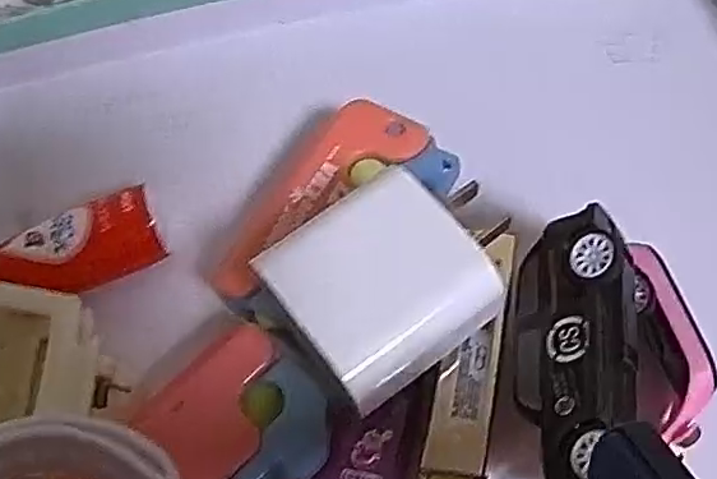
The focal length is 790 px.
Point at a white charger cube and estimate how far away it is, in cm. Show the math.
Pixel: (379, 281)
Edges: (305, 340), (461, 225)
Apparent span = sqrt((461 - 305)**2 + (340 - 225)**2) = 194 px
Physical span ~ 4.3 cm
Depth = focal length * physical span / apparent span = 790 * 4.3 / 194 = 17.5 cm
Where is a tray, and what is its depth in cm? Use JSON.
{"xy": [627, 56], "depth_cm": 23.9}
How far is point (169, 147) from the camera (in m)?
0.254
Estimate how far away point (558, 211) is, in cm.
21.7
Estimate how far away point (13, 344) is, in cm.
20.0
